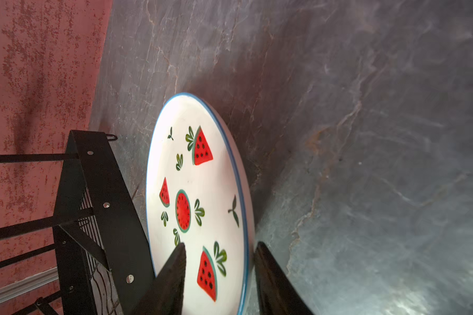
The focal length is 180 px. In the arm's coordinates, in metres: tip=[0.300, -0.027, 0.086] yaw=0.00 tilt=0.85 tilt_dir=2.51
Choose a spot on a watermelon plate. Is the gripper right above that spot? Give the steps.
Watermelon plate: at (200, 177)
Where the gripper would land: (274, 216)
Gap right in the picture ~ -0.064 m
Gap up in the picture ~ 0.028 m
Picture right, in the arm's axes = (cos(yaw), sin(yaw)) = (cos(0.00), sin(0.00)) = (1.000, 0.000)
Picture up, in the arm's axes = (-sin(yaw), cos(yaw)) = (0.000, 1.000)
Move = gap right * picture right + gap up * picture up = -0.064 * (1.000, 0.000) + 0.028 * (0.000, 1.000) = (-0.064, 0.028) m
Goal = tip + move = (0.300, -0.027) + (-0.064, 0.028) = (0.236, 0.001) m
Length of the move = sqrt((-0.064)**2 + 0.028**2) = 0.070 m
Lined up (within 0.02 m)? 0.070 >= 0.02, so no
